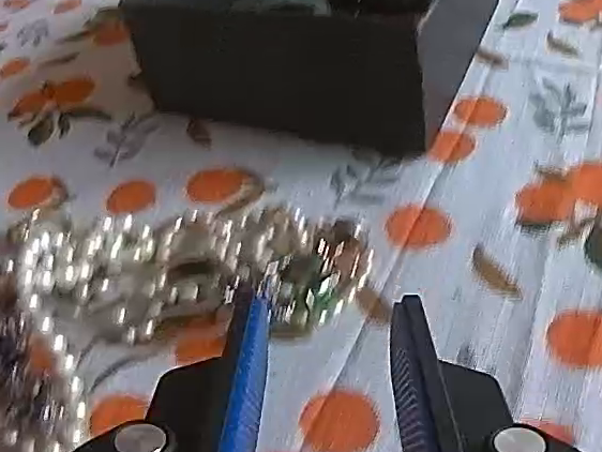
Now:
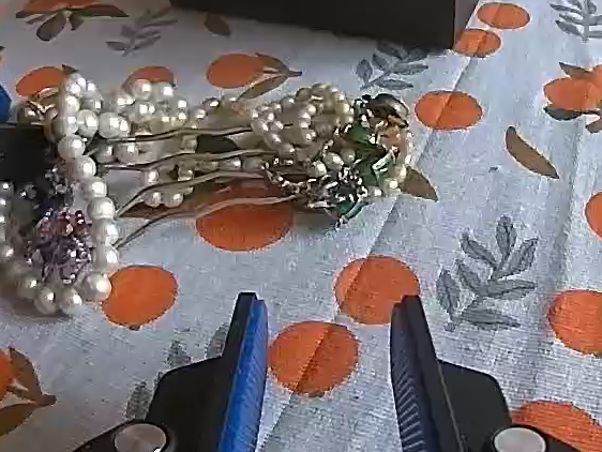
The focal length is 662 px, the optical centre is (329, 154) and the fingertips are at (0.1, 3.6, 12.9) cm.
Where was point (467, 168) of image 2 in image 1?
[432, 291]
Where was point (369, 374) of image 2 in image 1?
out of view
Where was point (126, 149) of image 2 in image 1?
[99, 288]
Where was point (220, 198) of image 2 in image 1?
[189, 329]
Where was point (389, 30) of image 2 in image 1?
[363, 138]
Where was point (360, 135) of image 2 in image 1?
[314, 266]
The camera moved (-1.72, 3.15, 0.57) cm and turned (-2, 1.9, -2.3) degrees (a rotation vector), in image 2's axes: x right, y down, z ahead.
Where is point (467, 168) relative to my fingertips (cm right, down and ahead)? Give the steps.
In image 1: (432, 291)
Lens distortion: small
Without the rotation = (432, 291) rotated by (2, -1.9, 2.3) degrees = (404, 270)
Parallax in y = 270 − 168 = 102 px
Pixels from centre = 270 − 154 = 116 px
Depth = (focal length × move down − pixels from centre × move ahead) / parallax = (662 × 3.15 − 116 × 0.57) / 102 = (2085.3 − 66.12) / 102 = 2019.18 / 102 = 19.8 cm
Right of the camera = (x − centre x) × depth / focal length = (467 − 329) × 19.8 / 662 = 4.1 cm
Down from the camera = (y − centre y) × depth / focal length = (168 − 154) × 19.8 / 662 = 0.4 cm
From the fingertips = (right, down, depth) − fingertips = (4.1, 0.4, 19.8) − (0.1, 3.6, 12.9) = (4.0, -3.2, 6.9) cm
Is that point where the fingertips would close? no
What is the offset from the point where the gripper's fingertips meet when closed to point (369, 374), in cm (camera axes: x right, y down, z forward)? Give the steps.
In image 1: out of view, so can't triangulate
Estimated depth ≈ 14.3 cm
Right of the camera ≈ 0.9 cm
Down from the camera ≈ 5.0 cm
From the fingertips = (right, down, depth) − fingertips = (0.9, 5.0, 14.3) − (0.1, 3.6, 12.9) = (0.8, 1.4, 1.4) cm
Is that point where the fingertips would close? maybe
